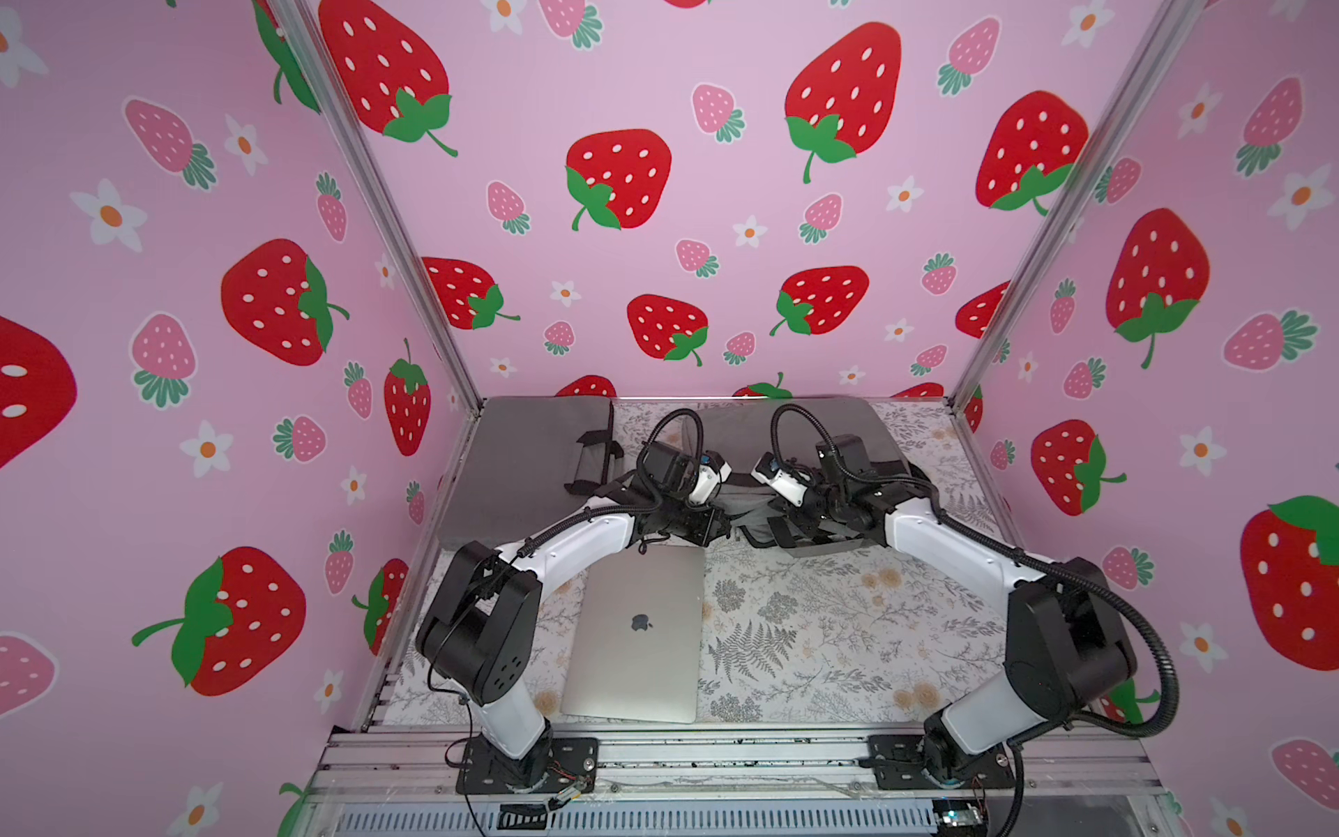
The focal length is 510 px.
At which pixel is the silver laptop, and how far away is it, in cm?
(634, 654), 86.8 cm
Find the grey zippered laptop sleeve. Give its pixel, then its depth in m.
(524, 457), 1.097 m
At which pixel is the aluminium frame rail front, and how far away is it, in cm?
(374, 766), 76.6 cm
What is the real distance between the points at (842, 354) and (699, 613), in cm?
67.1
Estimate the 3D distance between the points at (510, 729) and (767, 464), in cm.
48.5
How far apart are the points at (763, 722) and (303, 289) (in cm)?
94.0
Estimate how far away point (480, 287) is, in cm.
103.7
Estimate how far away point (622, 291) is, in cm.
105.6
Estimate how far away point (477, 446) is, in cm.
107.2
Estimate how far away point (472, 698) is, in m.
0.482
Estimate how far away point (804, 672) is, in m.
0.844
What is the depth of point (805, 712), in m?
0.807
